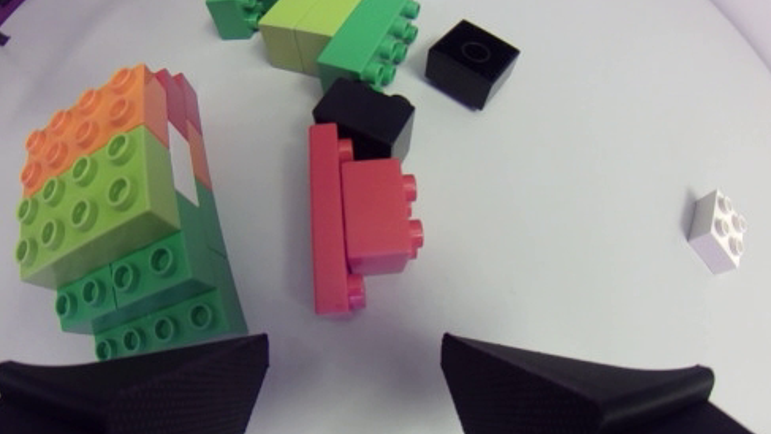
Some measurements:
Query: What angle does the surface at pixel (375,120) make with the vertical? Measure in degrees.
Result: around 87 deg
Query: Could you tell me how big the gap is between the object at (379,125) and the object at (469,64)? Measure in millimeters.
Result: around 34 mm
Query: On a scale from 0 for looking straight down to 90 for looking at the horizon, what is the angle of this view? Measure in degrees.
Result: around 19 deg
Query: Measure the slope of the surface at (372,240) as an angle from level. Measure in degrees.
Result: around 1 deg
